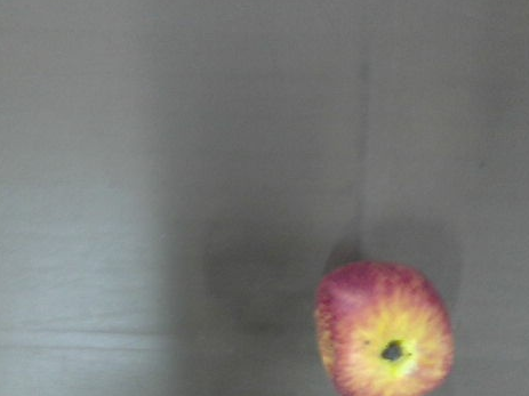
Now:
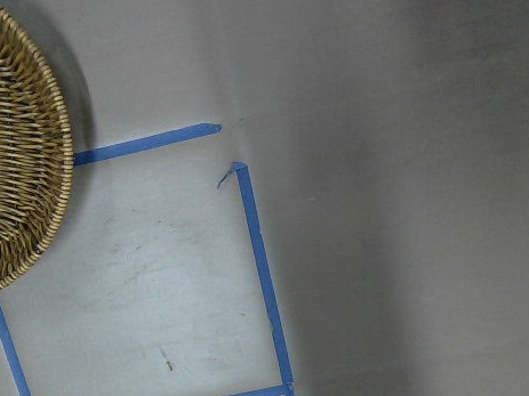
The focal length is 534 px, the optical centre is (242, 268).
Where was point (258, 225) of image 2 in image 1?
out of view
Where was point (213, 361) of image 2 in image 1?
out of view
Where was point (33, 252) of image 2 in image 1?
out of view
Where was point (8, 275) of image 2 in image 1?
out of view
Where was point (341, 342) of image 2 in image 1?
out of view
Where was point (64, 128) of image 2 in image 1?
out of view
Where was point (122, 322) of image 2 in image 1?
out of view
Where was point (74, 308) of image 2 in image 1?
out of view
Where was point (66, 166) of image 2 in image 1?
out of view
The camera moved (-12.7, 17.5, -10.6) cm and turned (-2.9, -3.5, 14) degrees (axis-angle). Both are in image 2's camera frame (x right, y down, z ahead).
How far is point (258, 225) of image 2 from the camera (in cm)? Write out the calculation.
In image 1: out of view, so can't triangulate
Estimated depth ≈ 44.5 cm
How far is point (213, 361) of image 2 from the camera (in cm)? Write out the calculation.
In image 1: out of view, so can't triangulate
Estimated depth ≈ 47.9 cm
